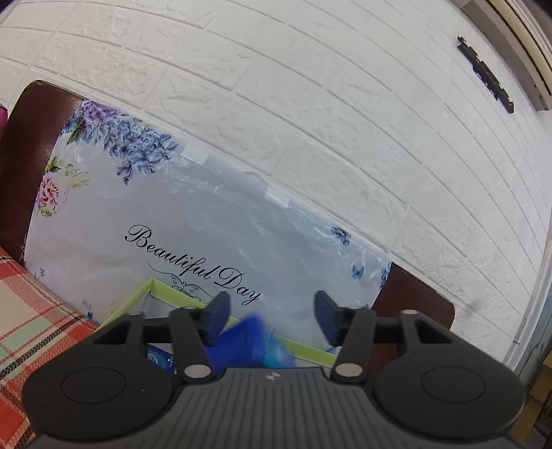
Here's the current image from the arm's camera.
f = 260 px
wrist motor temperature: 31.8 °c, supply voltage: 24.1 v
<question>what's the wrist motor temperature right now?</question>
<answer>the wrist motor is at 31.8 °c.</answer>
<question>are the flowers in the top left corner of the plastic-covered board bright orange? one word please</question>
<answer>purple</answer>
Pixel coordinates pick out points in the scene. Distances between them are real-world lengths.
<question>How long would a straight line from the spot at pixel (260, 18) to the spot at pixel (234, 72) be?</question>
<answer>about 11.6 centimetres</answer>
<question>the depth at the lime-green box at (152, 287)?</question>
<answer>about 27.6 centimetres</answer>
<question>What is the Euclidean distance between the spot at pixel (299, 202) and the lime-green box at (152, 287)?</question>
<answer>about 21.0 centimetres</answer>
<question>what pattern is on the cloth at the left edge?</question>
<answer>a plaid check</answer>
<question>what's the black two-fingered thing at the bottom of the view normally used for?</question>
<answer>it's a gripper, used for grasping and holding objects.</answer>
